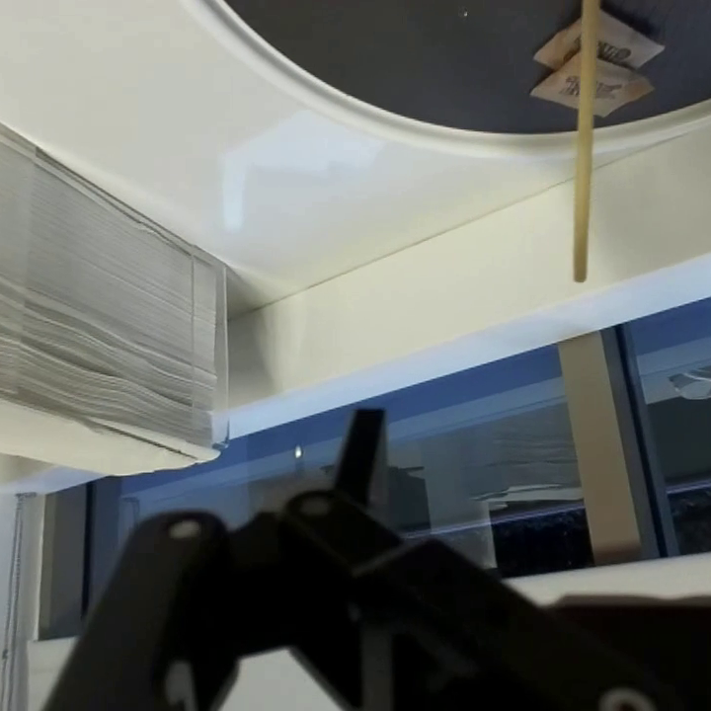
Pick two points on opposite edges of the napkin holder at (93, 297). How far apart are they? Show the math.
True size ≈ 20.6 cm
Edge pixels: (5, 452), (61, 164)
Size in the image = √((61 - 5)² + (452 - 164)²) = 293 px
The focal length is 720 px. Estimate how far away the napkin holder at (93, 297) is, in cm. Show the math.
Distance from the camera = focal length · true size / size in the image = 720 · 20.6 / 293 = 50.6 cm
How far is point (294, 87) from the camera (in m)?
0.418
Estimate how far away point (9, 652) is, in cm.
104.1
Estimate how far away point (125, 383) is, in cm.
53.9
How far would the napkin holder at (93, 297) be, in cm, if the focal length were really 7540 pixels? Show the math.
Distance from the camera = focal length · true size / size in the image = 7540 · 20.6 / 293 = 530.1 cm
